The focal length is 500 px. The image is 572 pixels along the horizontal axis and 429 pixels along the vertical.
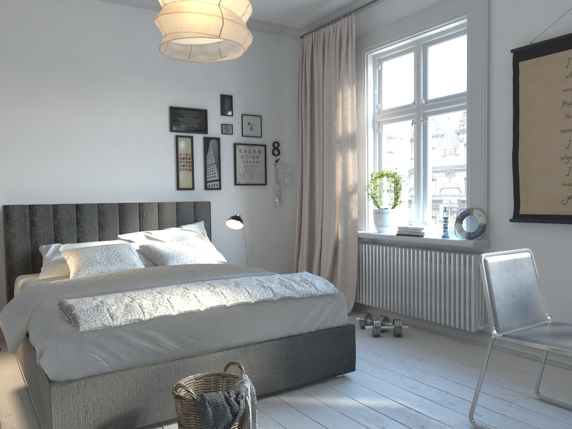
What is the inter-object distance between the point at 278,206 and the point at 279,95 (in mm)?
1156

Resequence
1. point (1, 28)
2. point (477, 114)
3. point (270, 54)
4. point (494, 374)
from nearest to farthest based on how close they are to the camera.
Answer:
point (494, 374), point (477, 114), point (1, 28), point (270, 54)

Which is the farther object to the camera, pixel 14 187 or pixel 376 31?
pixel 376 31

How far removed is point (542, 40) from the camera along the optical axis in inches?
123

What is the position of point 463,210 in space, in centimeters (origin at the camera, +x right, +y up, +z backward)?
(137, 10, -382)

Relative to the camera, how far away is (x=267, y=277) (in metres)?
2.91

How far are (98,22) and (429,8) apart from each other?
8.86 feet

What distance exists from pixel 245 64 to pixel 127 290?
114 inches

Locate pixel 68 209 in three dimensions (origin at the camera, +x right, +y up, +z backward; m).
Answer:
(-1.73, 0.11, -3.93)

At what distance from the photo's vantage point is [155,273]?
3110 mm

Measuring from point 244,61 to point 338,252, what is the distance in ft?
6.93

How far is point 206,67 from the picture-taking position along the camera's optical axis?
15.4 ft

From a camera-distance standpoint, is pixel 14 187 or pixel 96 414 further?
pixel 14 187

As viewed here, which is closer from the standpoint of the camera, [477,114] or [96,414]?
[96,414]

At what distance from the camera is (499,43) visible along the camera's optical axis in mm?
3372

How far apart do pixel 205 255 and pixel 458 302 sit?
1.95 m

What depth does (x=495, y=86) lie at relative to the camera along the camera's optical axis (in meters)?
3.41

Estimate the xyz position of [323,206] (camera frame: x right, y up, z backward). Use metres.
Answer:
(0.35, 0.16, -4.65)

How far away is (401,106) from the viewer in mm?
4270

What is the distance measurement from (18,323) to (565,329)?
8.97 feet

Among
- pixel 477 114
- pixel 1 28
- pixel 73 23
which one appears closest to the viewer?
pixel 477 114

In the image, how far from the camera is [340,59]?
4459 mm

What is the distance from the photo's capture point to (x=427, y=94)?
404 cm
